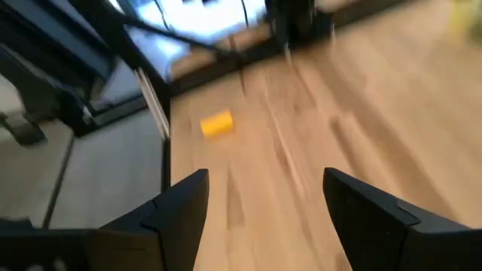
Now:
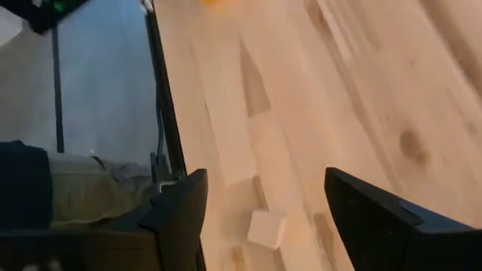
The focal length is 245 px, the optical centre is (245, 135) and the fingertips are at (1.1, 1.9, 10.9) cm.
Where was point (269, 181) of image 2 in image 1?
out of view
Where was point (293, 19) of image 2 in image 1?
[266, 159]
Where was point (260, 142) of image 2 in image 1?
[233, 251]
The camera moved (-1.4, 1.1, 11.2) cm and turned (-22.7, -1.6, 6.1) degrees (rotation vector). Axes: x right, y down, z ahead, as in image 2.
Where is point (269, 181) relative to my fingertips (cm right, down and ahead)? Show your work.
In image 1: out of view, so can't triangulate
Depth by eye ≈ 28.0 cm
Right of the camera = (x - centre x) * depth / focal length = (269 - 245) * 28.0 / 245 = 2.7 cm
Down from the camera = (y - centre y) * depth / focal length = (181 - 135) * 28.0 / 245 = 5.3 cm
From the fingertips = (right, down, depth) - fingertips = (2.7, 5.3, 28.0) - (1.1, 1.9, 10.9) = (1.6, 3.4, 17.1) cm
Between the fingers? no
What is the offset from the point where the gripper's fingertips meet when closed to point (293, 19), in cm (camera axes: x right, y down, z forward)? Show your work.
In image 1: (266, 159)
Lens distortion: small
Corrected for the turn = (266, 159) rotated by (22.7, 1.6, -6.1) degrees = (271, 57)
Shift in y = 57 - 19 = 38 px
Pixels from centre = 57 - 135 = -78 px
Depth = (focal length * move down - pixels from centre * move ahead) / shift = (245 * 1.1 - (-78) * 11.2) / 38 = (269.5 - (-873.6)) / 38 = 1143.1 / 38 = 30.1 cm
Right of the camera ≈ 5.9 cm
Down from the camera ≈ -14.4 cm
From the fingertips = (right, down, depth) - fingertips = (5.9, -14.4, 30.1) - (1.1, 1.9, 10.9) = (4.8, -16.3, 19.2) cm
Between the fingers? no
